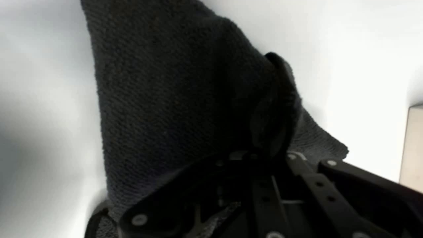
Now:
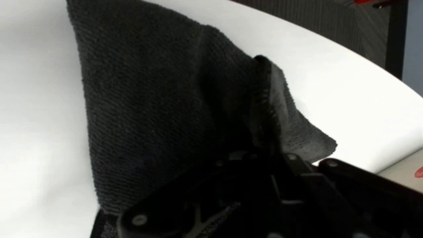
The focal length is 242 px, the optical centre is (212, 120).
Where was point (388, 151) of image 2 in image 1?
out of view
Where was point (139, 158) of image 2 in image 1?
moved
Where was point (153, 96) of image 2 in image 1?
moved
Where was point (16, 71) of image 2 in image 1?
out of view
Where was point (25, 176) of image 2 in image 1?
out of view
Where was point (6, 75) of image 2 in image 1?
out of view
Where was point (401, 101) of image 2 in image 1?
out of view
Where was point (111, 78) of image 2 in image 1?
moved
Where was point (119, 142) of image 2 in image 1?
moved
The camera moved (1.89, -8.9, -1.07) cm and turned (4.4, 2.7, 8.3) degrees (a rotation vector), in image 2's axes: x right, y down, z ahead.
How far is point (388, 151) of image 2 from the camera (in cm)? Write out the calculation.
In image 1: out of view, so can't triangulate
Depth: about 28.9 cm
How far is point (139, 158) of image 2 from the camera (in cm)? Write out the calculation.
In image 1: it moved, so can't triangulate
Depth: about 13.2 cm
